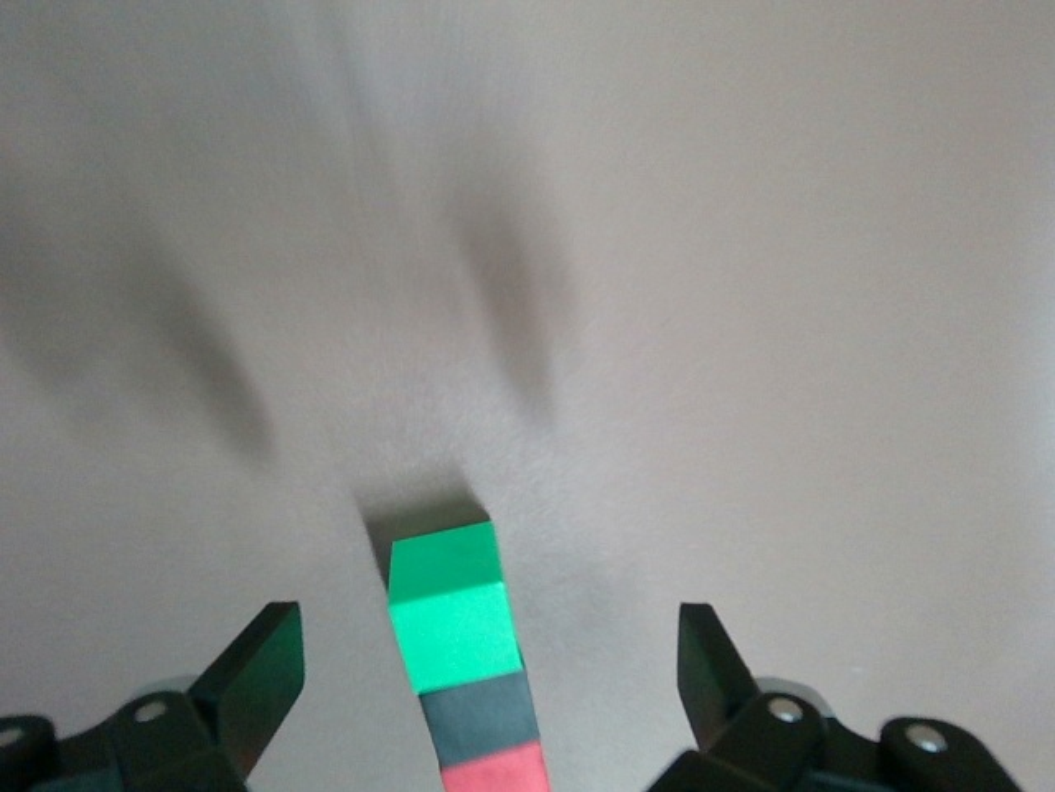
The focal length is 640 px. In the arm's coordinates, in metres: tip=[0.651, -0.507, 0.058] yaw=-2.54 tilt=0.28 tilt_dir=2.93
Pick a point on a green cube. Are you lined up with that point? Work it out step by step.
Green cube: at (449, 601)
Where the gripper would land: (482, 600)
Offset right in the image: about -0.009 m
Offset up in the image: about 0.000 m
Image right, in the arm's axes = (cos(yaw), sin(yaw)) = (cos(-2.54), sin(-2.54)) = (-0.824, -0.566)
Image up, in the arm's axes = (-sin(yaw), cos(yaw)) = (0.566, -0.824)
Move = offset right * image right + offset up * image up = -0.009 * (-0.824, -0.566) + 0.000 * (0.566, -0.824) = (0.007, 0.005) m
New position = tip + move = (0.651, -0.507) + (0.007, 0.005) = (0.658, -0.502) m
Length of the move = sqrt(0.007^2 + 0.005^2) = 0.009 m
Lined up (within 0.02 m)? 0.009 < 0.02, so yes
